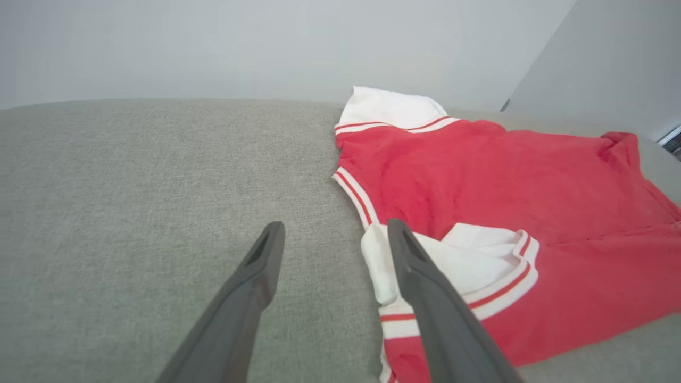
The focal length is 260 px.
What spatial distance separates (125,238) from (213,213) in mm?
60

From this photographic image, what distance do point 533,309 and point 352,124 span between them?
0.728 feet

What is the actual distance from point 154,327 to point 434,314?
0.166 m

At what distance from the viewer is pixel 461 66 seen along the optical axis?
1.811 ft

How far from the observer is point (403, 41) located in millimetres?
485

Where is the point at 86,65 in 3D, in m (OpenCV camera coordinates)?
(-0.402, -0.215, 0.386)

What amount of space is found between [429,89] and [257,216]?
52.6 centimetres

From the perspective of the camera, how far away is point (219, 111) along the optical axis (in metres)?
0.285

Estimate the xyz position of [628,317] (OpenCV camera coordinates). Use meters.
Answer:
(0.233, 0.095, 0.199)

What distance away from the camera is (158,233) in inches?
7.27

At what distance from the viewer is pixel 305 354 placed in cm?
15.4

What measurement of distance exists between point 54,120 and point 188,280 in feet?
0.811

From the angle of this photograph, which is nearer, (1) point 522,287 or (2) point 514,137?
(1) point 522,287

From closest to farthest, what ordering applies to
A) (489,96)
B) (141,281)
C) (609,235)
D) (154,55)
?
(141,281) → (609,235) → (154,55) → (489,96)

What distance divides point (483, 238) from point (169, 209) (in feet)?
0.799

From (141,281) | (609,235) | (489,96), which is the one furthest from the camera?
(489,96)

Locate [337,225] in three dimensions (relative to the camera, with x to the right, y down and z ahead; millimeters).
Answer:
(-4, 19, 209)

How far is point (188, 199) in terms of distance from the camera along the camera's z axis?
20.6 centimetres

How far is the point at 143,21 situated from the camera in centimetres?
36.5

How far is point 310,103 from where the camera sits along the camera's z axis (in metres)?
0.321

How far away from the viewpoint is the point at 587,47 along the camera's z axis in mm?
562

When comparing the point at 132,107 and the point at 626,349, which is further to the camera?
the point at 132,107
